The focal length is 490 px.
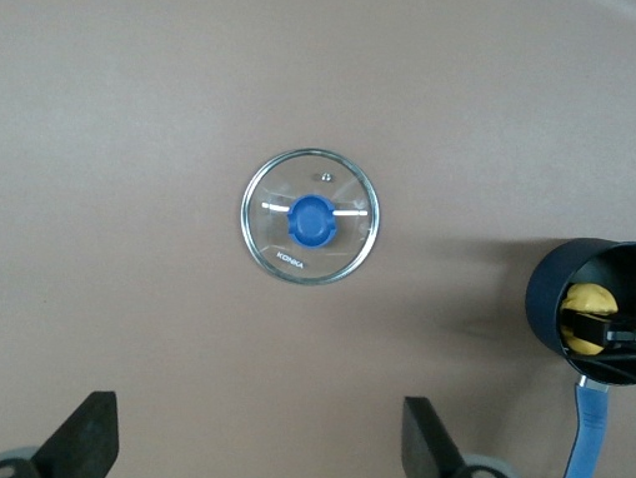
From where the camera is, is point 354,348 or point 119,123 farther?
point 354,348

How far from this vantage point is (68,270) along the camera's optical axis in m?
0.60

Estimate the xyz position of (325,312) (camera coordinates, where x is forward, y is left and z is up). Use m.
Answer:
(0.633, -0.009, -0.095)

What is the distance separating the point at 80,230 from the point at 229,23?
0.32m

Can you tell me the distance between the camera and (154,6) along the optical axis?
1.881 feet

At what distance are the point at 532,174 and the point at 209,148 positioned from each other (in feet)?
1.35

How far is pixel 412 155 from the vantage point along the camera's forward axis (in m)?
0.62

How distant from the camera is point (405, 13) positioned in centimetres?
59.7

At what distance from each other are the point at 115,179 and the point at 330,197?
0.889 ft

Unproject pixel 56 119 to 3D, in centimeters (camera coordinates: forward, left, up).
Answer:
(58.0, 32.4, 14.8)

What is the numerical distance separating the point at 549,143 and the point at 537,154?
0.02m

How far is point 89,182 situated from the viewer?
0.59 metres

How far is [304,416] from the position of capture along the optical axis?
64.7 centimetres

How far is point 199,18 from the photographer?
0.58 meters

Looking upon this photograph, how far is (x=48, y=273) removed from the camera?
1.972ft

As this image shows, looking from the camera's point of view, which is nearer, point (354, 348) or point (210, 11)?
point (210, 11)

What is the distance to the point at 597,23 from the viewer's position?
0.62 m

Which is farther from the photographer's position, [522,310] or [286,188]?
[522,310]

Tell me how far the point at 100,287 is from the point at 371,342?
360 millimetres

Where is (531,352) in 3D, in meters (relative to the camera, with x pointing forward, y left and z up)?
(0.660, -0.285, -0.151)

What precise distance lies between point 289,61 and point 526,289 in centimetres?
42.3
